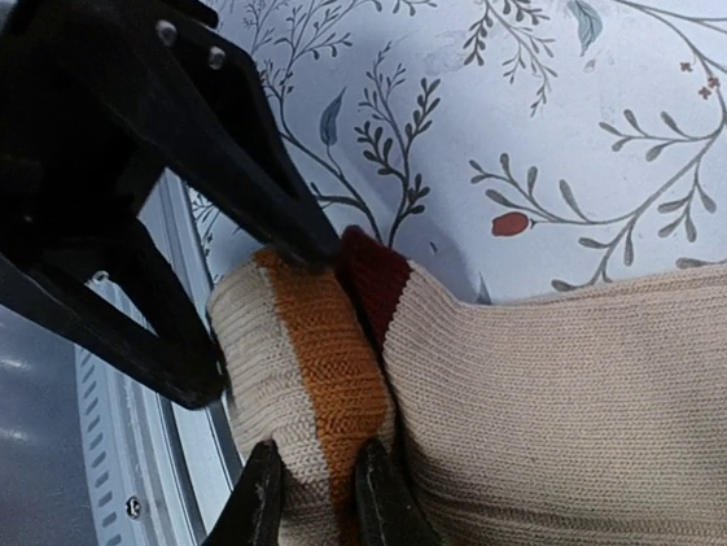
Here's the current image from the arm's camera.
- EE-frame delta to the tan knit at (307, 380): 3 millimetres to the left, 21 millimetres up, 5 millimetres forward
